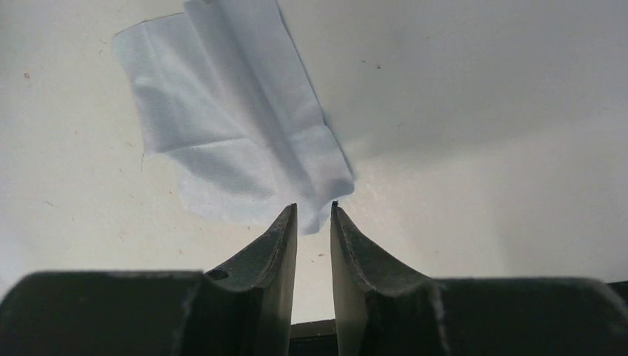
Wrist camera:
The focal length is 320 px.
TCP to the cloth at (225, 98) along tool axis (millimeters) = 66
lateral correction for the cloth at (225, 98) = left
